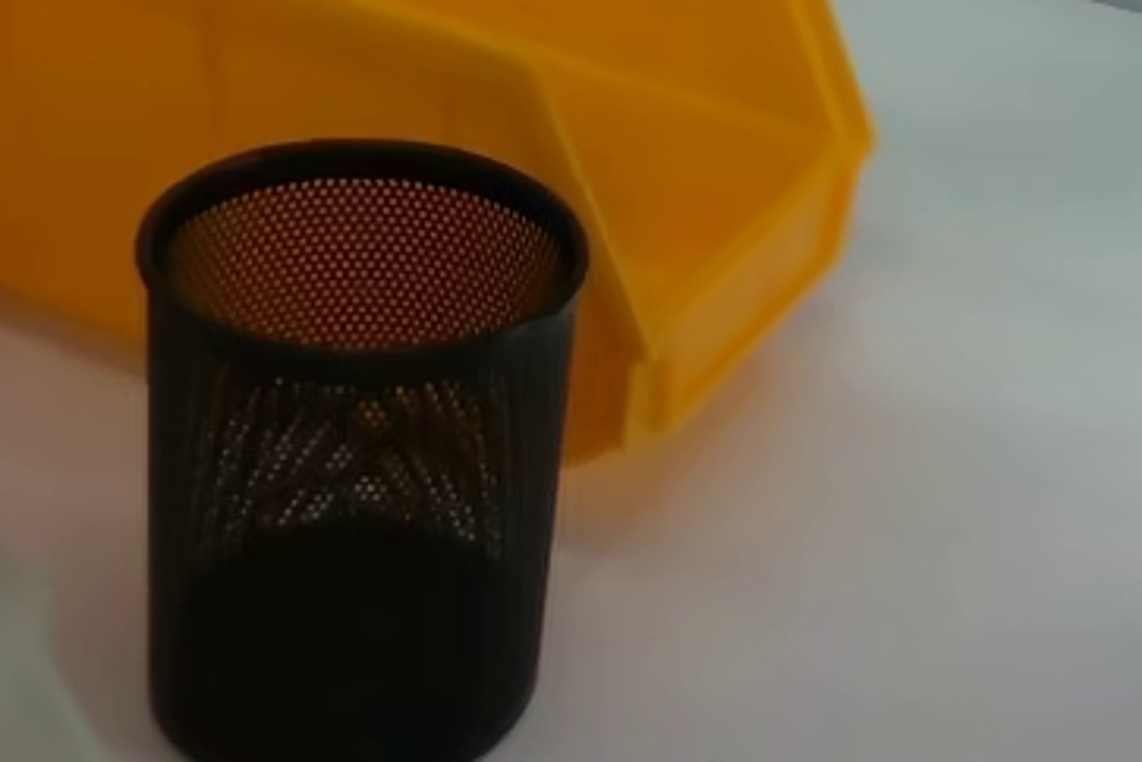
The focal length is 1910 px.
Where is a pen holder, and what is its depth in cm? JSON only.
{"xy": [357, 303], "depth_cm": 40.7}
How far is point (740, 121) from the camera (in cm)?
53.7
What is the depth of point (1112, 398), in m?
0.55
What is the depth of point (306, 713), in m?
0.36
